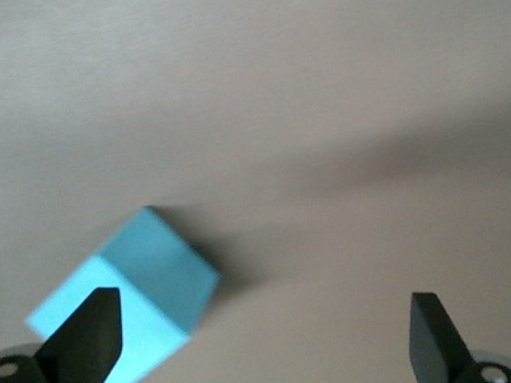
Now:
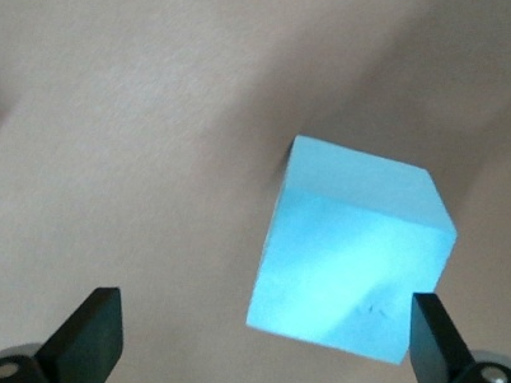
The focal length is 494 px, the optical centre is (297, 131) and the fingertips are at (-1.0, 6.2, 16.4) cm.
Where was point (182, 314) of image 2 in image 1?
out of view
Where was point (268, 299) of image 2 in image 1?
[54, 314]
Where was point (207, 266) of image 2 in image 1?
[29, 255]
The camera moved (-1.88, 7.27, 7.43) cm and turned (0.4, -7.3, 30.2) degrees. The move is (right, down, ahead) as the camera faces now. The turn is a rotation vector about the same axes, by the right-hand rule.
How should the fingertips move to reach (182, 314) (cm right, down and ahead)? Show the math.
In image 1: out of view, so can't triangulate
Depth by eye ≈ 25.1 cm
Right of the camera = (x − centre x) × depth / focal length = (182 − 297) × 25.1 / 494 = -5.8 cm
Down from the camera = (y − centre y) × depth / focal length = (314 − 131) × 25.1 / 494 = 9.3 cm
From the fingertips = (right, down, depth) − fingertips = (-5.8, 9.3, 25.1) − (-1.0, 6.2, 16.4) = (-4.8, 3.1, 8.7) cm
Between the fingers? no
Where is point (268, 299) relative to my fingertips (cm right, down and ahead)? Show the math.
In image 1: (54, 314)
Lens distortion: small
Corrected for the turn = (54, 314) rotated by (-0.4, 7.3, -30.2) degrees = (243, 389)
Shift in y = 389 − 299 = 90 px
Pixels from centre = 389 − 131 = 258 px
Depth = (focal length × move down − pixels from centre × move ahead) / shift = (494 × 7.27 − 258 × 7.43) / 90 = (3591.38 − 1916.94) / 90 = 1674.44 / 90 = 18.6 cm
Right of the camera = (x − centre x) × depth / focal length = (268 − 297) × 18.6 / 494 = -1.1 cm
Down from the camera = (y − centre y) × depth / focal length = (299 − 131) × 18.6 / 494 = 6.3 cm
From the fingertips = (right, down, depth) − fingertips = (-1.1, 6.3, 18.6) − (-1.0, 6.2, 16.4) = (-0.1, 0.1, 2.2) cm
Between the fingers? no
